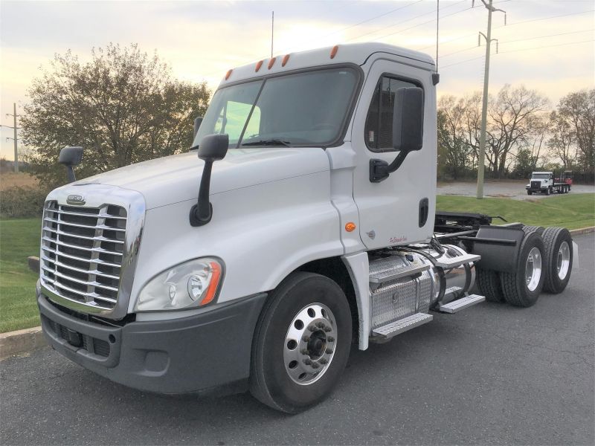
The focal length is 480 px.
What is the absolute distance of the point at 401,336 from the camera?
5.15 metres

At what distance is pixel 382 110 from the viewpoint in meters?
4.09

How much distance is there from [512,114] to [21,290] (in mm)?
70217

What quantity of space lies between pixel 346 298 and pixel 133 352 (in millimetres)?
1607

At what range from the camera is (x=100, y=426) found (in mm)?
3283

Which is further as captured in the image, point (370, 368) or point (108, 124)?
point (108, 124)

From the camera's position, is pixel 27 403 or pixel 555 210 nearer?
pixel 27 403

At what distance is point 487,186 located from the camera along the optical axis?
53.8 m

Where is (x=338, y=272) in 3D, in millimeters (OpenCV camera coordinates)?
(326, 397, 3893)

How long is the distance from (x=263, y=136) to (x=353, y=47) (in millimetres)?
1038

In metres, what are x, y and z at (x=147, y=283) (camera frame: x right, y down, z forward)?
(-0.89, 0.36, 2.88)

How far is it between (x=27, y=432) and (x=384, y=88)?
369 cm

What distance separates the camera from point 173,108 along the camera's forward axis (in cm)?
1653

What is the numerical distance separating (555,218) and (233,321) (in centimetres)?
2124

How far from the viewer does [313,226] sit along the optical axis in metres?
3.46

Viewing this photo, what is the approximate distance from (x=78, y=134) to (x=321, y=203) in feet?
45.9

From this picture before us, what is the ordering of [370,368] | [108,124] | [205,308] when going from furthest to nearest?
[108,124] → [370,368] → [205,308]

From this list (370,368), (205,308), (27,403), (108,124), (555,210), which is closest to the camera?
(205,308)

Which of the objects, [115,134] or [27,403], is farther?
[115,134]

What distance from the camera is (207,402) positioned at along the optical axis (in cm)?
363

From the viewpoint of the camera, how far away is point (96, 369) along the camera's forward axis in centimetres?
312

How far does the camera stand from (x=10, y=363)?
14.2ft

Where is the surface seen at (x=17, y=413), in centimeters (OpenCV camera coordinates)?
(-200, 136, 346)
